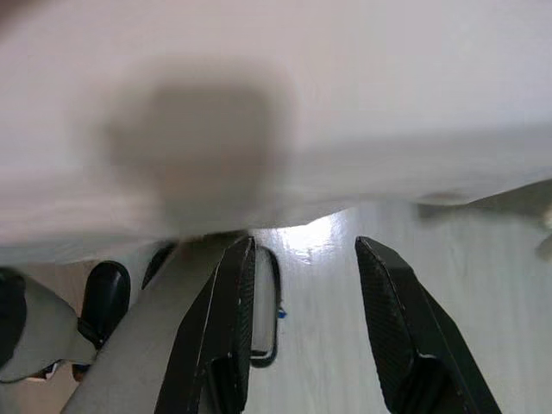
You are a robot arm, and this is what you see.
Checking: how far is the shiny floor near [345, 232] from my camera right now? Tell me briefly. Estimated at 61.8 centimetres.
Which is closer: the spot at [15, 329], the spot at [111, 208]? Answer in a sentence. The spot at [111, 208] sits closer.
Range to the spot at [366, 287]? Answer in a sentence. It's 10.1 centimetres away.
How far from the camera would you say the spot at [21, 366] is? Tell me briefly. Looks like 33.8 centimetres.
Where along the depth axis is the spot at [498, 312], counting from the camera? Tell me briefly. Looks like 64.6 centimetres.
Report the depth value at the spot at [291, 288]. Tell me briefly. Close to 62.8 centimetres.
